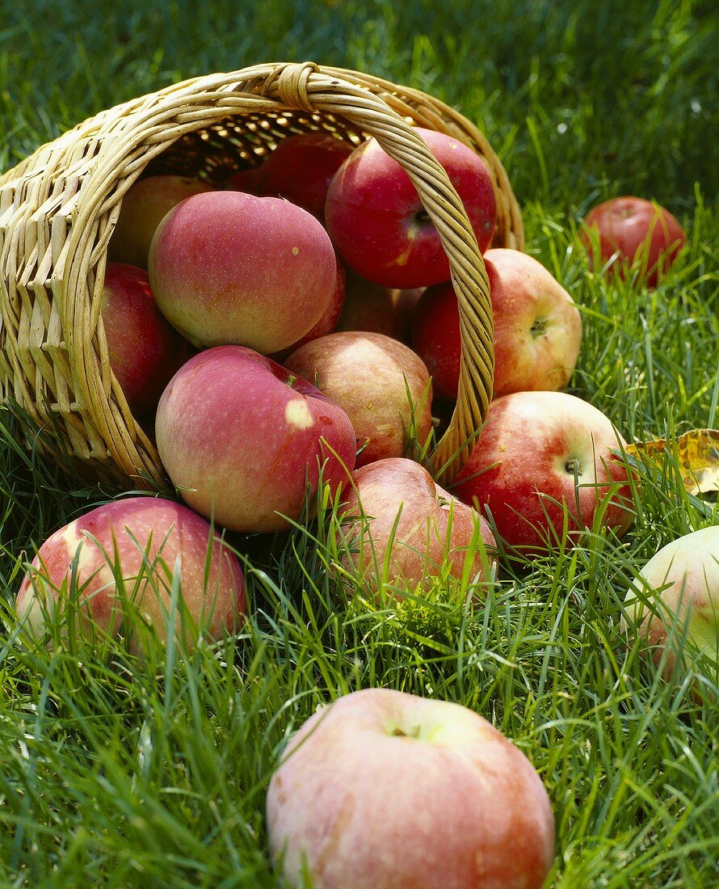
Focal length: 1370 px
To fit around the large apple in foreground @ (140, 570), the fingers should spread 7.8cm.
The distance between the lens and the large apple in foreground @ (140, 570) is 48.1cm.
